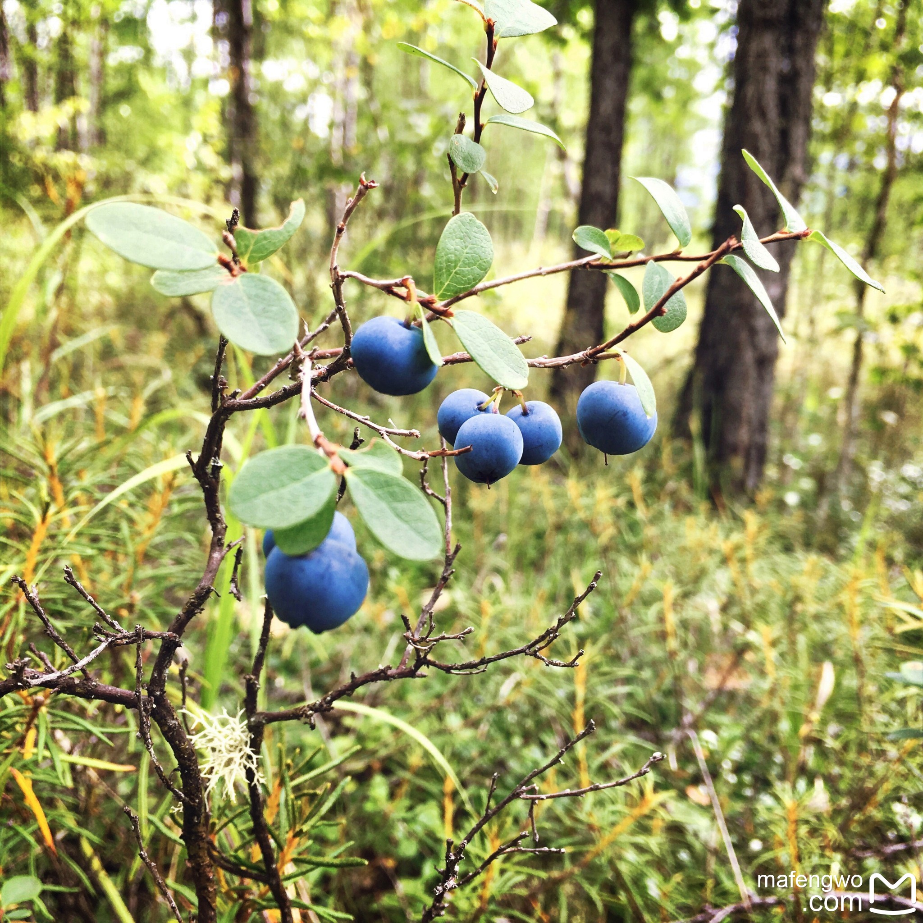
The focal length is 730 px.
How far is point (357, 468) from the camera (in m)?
0.080
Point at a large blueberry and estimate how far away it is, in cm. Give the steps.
Pixel: (317, 585)
Endpoints: (266, 592), (367, 578)
Span in the image = sqrt((367 - 266)^2 + (592 - 578)^2) = 102 px
Physical span ≈ 1.2 cm
Distance from the camera = focal length * physical span / span in the image = 730 * 1.2 / 102 = 8.6 cm
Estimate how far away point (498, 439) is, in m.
0.098
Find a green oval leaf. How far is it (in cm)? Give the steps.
Pixel: (151, 236)
Endpoints: (87, 216), (216, 258)
Span in the image = sqrt((216 - 87)^2 + (258 - 216)^2) = 136 px
Physical span ≈ 1.5 cm
Distance from the camera = focal length * physical span / span in the image = 730 * 1.5 / 136 = 8.1 cm
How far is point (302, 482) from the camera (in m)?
0.076
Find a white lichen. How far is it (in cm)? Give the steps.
Pixel: (224, 751)
Endpoints: (207, 712), (235, 799)
Span in the image = sqrt((235 - 207)^2 + (799 - 712)^2) = 91 px
Physical span ≈ 1.5 cm
Distance from the camera = focal length * physical span / span in the image = 730 * 1.5 / 91 = 12.0 cm
